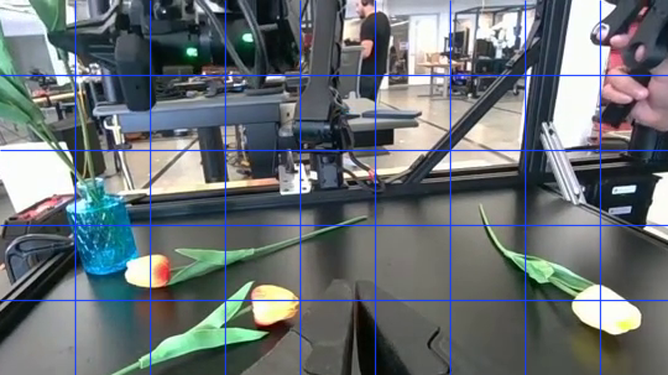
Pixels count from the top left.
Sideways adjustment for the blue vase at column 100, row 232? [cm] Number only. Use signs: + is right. -26.0
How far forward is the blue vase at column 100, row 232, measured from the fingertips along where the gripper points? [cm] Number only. 33.0
